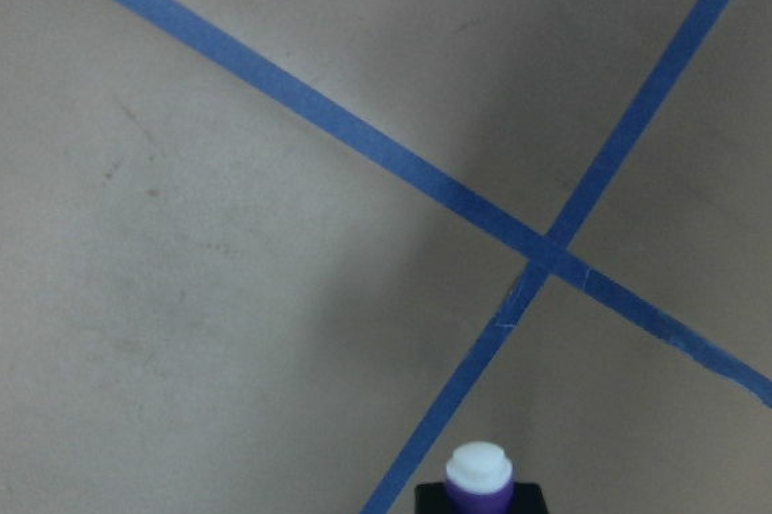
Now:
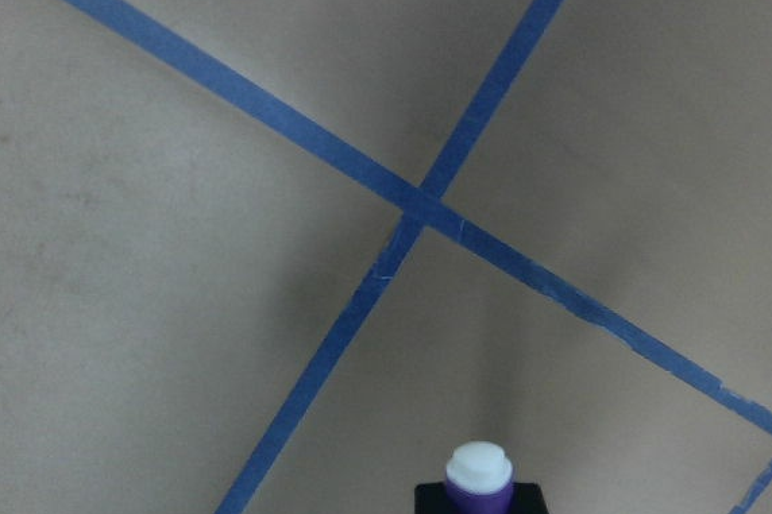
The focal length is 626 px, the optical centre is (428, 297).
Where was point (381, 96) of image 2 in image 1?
[510, 145]
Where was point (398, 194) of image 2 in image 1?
[524, 243]
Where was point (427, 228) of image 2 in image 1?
[551, 277]
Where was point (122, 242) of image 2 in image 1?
[256, 289]
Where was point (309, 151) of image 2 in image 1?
[437, 201]
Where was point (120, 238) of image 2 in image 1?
[255, 285]
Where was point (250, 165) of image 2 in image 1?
[380, 215]
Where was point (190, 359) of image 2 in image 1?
[315, 403]
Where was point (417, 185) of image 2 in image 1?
[543, 234]
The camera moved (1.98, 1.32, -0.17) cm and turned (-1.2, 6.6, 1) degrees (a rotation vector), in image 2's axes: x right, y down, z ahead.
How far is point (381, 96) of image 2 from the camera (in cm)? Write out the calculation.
Same point in image 1: (510, 145)
Lens distortion: small
With the camera's turn undone = (510, 145) rotated by (1.2, -6.6, -1) degrees = (435, 132)
Disparity in x = 435 - 381 = 54 px
Pixels from centre = 435 - 428 = 7 px
Depth = (focal length · move right - pixels from centre · move ahead) / disparity = (626 · 1.98 - 7 · (-0.17)) / 54 = (1239.48 - (-1.19)) / 54 = 1240.67 / 54 = 23.0 cm
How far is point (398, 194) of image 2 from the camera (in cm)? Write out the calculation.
Same point in image 1: (524, 243)
Lens distortion: small
With the camera's turn undone = (524, 243) rotated by (1.2, -6.6, -1) degrees = (450, 229)
Disparity in x = 450 - 398 = 52 px
Pixels from centre = 450 - 428 = 22 px
Depth = (focal length · move right - pixels from centre · move ahead) / disparity = (626 · 1.98 - 22 · (-0.17)) / 52 = (1239.48 - (-3.74)) / 52 = 1243.22 / 52 = 23.9 cm
